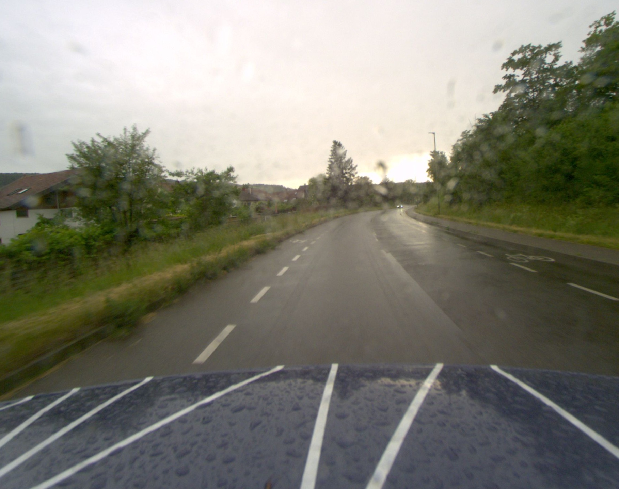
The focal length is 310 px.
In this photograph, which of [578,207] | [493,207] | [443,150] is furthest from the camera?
[443,150]

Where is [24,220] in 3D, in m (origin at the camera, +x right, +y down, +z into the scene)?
(-33.57, -3.13, 39.90)

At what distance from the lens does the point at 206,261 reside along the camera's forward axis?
8.83m

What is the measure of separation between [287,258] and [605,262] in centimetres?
837

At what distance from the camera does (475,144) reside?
2735cm

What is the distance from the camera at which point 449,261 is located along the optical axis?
27.8 ft

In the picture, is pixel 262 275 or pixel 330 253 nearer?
pixel 262 275

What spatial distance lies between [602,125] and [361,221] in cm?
1884

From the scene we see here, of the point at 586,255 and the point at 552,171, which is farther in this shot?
the point at 552,171

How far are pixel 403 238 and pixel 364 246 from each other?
3.17 metres

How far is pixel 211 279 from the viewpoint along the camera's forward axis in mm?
7167

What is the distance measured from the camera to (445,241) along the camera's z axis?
1271 cm

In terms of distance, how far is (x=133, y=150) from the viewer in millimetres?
14654

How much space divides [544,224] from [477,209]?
29.3 feet

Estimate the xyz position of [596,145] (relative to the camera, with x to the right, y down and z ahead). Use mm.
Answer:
(11938, -4056, 11466)

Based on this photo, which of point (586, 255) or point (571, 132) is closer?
point (586, 255)

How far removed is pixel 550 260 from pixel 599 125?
10306mm

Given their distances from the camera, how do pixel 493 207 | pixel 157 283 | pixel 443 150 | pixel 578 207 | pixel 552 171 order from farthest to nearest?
1. pixel 443 150
2. pixel 493 207
3. pixel 552 171
4. pixel 578 207
5. pixel 157 283

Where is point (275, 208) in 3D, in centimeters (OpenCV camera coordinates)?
(-610, -695, 5836)

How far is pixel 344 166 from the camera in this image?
67.9 m

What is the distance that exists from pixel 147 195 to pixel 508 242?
599 inches

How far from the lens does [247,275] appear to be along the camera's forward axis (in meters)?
8.22

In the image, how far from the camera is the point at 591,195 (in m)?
11.0
